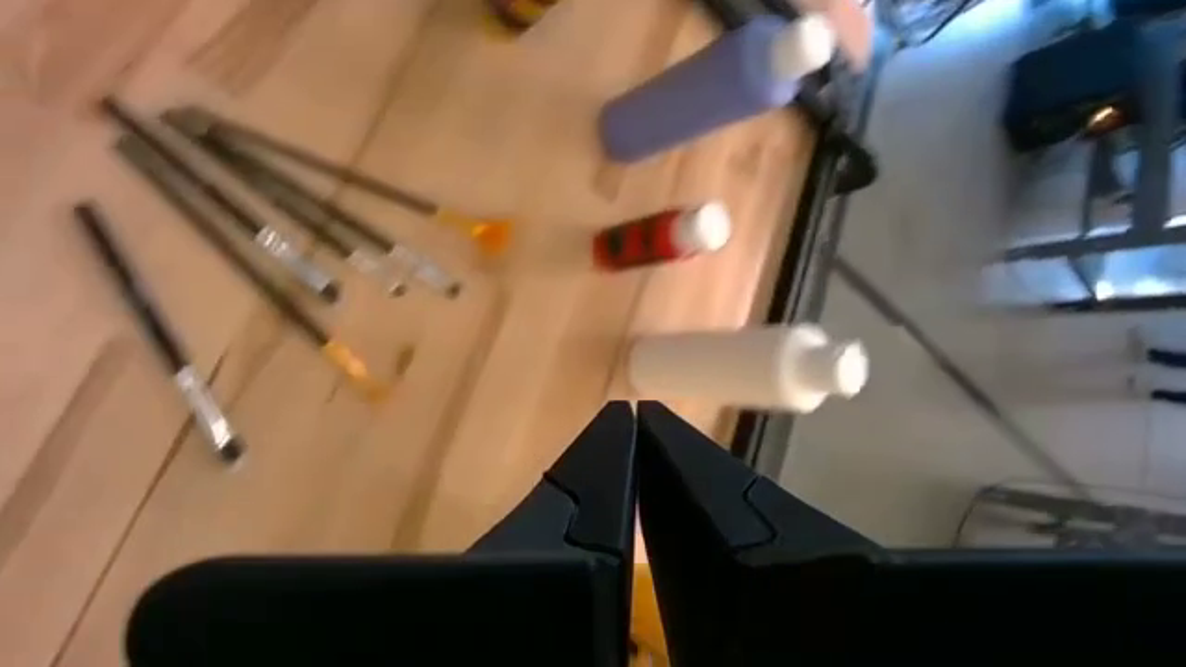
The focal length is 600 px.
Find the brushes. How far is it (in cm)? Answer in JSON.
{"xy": [284, 252], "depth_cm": 31.0}
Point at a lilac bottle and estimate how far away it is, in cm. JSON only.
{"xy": [714, 89], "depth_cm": 34.8}
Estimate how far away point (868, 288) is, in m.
2.15
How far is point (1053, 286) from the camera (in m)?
3.03
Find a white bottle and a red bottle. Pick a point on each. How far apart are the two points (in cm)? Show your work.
White bottle: pixel (751, 364), depth ≈ 34.5 cm
Red bottle: pixel (658, 238), depth ≈ 37.0 cm
Offset in the image plane ≈ 9.1 cm
Depth offset = 37.0 − 34.5 = 2.5 cm
Total distance = √(offset in the image plane² + depth offset²) = √(9.1² + 2.5²) = 9.4 cm
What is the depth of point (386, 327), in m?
0.34
